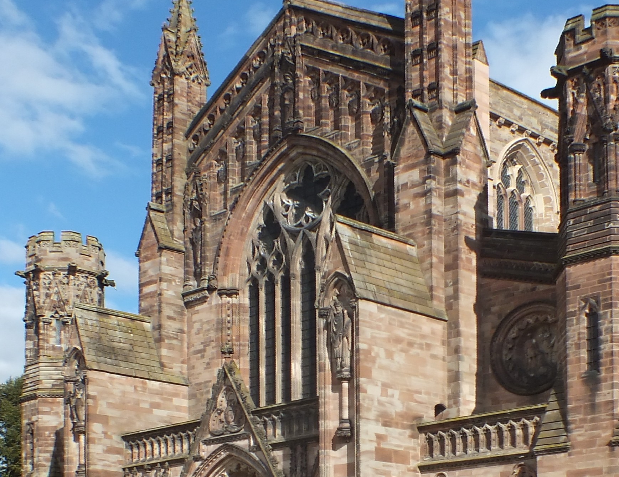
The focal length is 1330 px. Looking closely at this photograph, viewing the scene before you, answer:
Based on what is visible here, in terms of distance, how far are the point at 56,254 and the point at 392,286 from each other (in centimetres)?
1643

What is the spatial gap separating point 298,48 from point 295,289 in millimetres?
6447

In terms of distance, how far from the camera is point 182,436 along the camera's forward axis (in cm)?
3274

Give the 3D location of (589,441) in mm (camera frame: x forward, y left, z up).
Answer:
(23644, -5085, -3680)

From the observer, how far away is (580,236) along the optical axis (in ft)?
81.9

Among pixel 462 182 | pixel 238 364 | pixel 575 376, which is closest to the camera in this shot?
pixel 575 376

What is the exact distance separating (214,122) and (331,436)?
13.9 m

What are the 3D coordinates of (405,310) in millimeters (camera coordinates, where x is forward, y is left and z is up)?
(27670, -2012, -1511)

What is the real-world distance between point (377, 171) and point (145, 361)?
868 centimetres

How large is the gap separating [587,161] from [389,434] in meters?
6.82

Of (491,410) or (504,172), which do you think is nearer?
(491,410)

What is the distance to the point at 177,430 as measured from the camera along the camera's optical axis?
32.8m

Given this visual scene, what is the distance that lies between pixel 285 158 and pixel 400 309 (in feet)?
28.6

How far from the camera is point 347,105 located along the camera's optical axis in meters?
33.4

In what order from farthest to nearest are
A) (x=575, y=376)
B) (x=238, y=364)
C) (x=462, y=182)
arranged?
(x=238, y=364), (x=462, y=182), (x=575, y=376)

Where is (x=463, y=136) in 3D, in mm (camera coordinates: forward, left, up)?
(29434, -3417, 2255)

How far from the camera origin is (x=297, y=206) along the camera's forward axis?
34580mm

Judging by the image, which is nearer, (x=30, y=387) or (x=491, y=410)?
(x=491, y=410)

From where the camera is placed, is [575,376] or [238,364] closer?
[575,376]

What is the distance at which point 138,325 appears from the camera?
36605 mm

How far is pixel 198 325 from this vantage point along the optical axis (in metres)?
36.1

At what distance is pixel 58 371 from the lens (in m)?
39.7

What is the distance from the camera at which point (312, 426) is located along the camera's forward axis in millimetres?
28620
